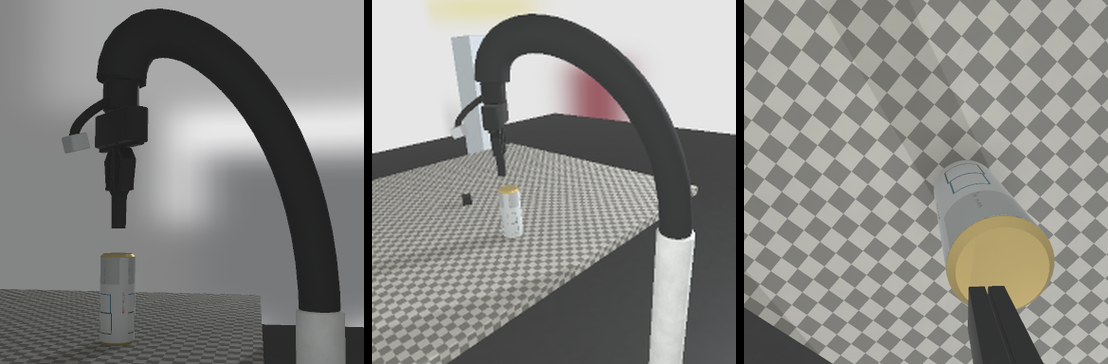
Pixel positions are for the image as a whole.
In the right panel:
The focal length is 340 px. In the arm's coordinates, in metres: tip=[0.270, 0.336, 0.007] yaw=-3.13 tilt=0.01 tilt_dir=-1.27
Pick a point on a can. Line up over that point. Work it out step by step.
Can: at (989, 236)
Going straight down, the gripper lands at: (969, 256)
Gap right in the picture ≈ 0.008 m
Gap up in the picture ≈ 0.011 m
Picture right, in the arm's axes = (cos(yaw), sin(yaw)) = (cos(-3.13), sin(-3.13)) = (-1.000, -0.012)
Picture up, in the arm's axes = (-sin(yaw), cos(yaw)) = (0.012, -1.000)
Move = gap right × picture right + gap up × picture up = 0.008 × (-1.000, -0.012) + 0.011 × (0.012, -1.000) = (-0.008, -0.011) m
Goal = tip + move = (0.270, 0.336) + (-0.008, -0.011) = (0.262, 0.325) m
Distance to move = √((-0.008)² + (-0.011)²) = 0.014 m
Lined up already (within 0.02 m)? 0.014 < 0.02, so yes
